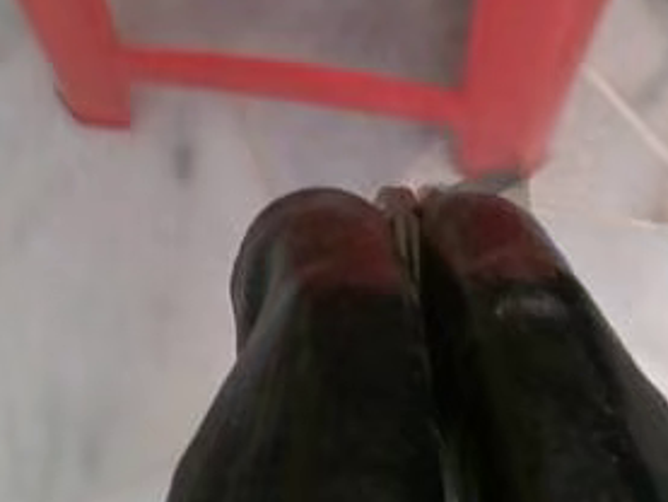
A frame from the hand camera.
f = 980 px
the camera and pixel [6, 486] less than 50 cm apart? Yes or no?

no

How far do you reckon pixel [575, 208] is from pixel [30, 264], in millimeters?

378

